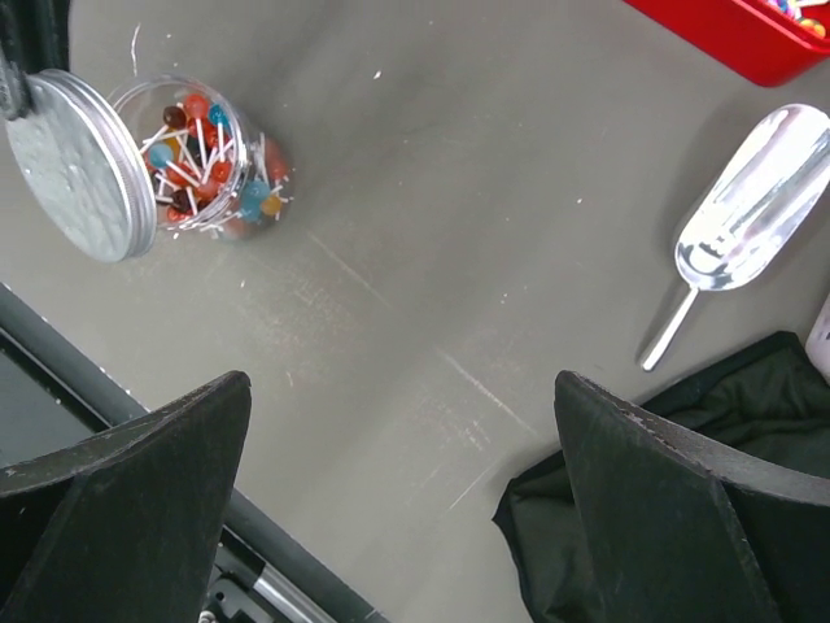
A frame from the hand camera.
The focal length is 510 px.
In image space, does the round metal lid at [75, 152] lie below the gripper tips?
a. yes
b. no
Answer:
b. no
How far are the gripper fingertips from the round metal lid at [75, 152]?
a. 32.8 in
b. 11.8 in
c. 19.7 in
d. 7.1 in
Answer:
d. 7.1 in
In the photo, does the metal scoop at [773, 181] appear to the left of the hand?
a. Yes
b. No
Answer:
b. No
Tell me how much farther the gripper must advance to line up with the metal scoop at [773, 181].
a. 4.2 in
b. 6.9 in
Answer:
b. 6.9 in
